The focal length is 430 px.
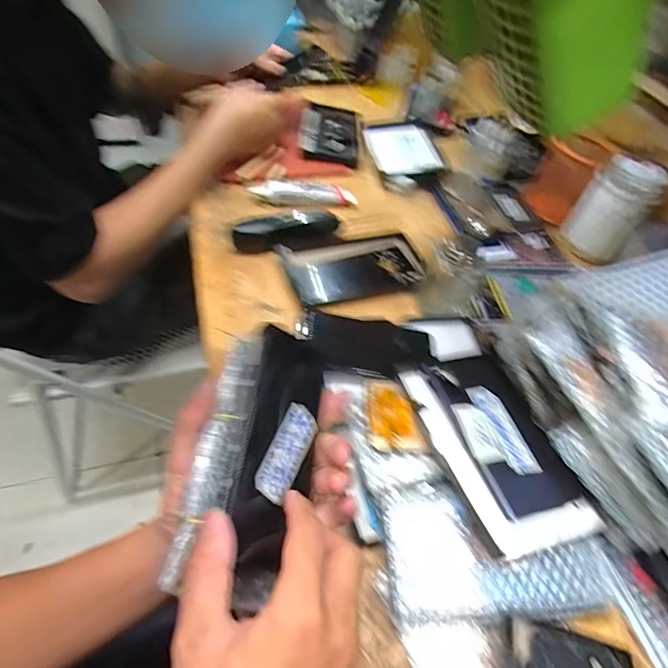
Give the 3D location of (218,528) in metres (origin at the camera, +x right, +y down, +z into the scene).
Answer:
(-0.064, 0.107, 0.239)

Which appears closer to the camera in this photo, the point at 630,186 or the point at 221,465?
the point at 221,465

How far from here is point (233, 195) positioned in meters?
0.591

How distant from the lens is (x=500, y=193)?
641 millimetres

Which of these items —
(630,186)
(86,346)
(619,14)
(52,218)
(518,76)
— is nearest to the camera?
(619,14)

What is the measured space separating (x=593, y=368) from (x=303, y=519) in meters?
0.246

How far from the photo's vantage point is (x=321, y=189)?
587 mm

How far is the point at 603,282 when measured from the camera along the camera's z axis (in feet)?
1.103

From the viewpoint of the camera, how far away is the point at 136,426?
104.7cm

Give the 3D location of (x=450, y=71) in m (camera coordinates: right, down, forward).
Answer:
(0.226, -0.509, 0.841)

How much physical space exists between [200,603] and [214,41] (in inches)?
26.05

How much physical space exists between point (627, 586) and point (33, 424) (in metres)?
1.169

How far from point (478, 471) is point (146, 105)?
0.735 m

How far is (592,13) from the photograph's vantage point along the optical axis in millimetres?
216

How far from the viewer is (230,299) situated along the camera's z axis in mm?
487

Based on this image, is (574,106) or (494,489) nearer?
(574,106)

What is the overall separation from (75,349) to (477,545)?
607 mm

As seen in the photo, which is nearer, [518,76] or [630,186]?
[518,76]

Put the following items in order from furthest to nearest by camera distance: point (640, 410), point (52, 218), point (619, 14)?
point (52, 218) > point (640, 410) > point (619, 14)

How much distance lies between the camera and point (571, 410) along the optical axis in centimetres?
35.9

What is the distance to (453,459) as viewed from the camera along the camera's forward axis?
35.4 centimetres

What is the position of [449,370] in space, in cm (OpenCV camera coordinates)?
(11.4, 3.5, 42.5)

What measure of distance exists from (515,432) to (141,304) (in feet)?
1.627
